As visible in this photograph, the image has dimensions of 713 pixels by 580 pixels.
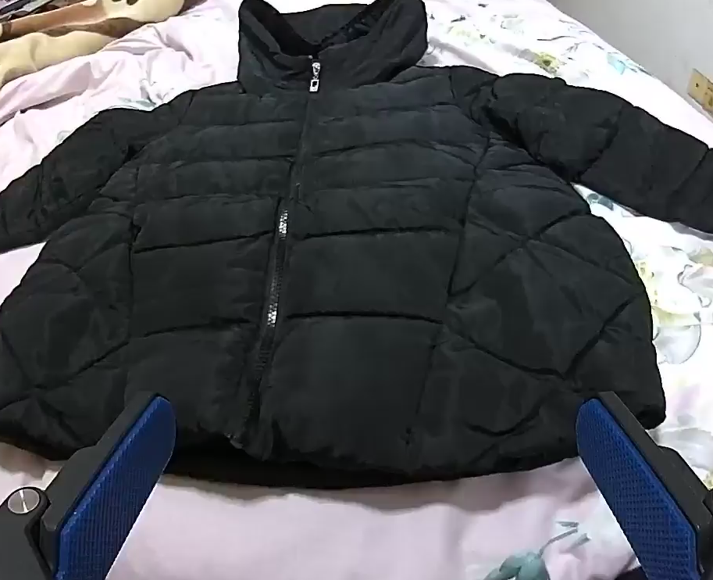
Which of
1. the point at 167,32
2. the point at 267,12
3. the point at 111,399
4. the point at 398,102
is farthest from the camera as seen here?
the point at 167,32

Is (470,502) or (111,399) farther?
(111,399)

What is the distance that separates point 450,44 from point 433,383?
0.61 metres

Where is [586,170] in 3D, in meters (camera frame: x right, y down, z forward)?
(0.219, -0.111, 0.413)

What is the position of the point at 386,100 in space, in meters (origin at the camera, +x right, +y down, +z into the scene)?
(0.035, -0.226, 0.548)

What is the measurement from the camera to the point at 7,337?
1.020 feet

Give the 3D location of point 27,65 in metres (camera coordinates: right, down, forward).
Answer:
(-0.739, -0.482, 0.805)

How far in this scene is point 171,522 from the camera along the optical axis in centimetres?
25.3

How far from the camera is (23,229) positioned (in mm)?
477

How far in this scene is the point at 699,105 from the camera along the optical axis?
3.785 feet

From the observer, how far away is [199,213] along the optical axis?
0.41 m

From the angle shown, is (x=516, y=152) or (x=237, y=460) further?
(x=516, y=152)

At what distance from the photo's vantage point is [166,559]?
0.782 feet

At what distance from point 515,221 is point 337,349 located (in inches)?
6.62

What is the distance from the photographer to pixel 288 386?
284 mm

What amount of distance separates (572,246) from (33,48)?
3.785ft

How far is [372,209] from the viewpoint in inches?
15.39

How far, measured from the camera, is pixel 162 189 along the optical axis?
0.46 m

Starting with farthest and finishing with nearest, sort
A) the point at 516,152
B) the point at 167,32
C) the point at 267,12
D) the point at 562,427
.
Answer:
1. the point at 167,32
2. the point at 267,12
3. the point at 516,152
4. the point at 562,427

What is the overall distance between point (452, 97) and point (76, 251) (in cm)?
44.4

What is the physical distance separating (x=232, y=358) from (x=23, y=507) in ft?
0.79

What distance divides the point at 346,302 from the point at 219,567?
19.0cm

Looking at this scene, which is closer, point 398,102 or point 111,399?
point 111,399
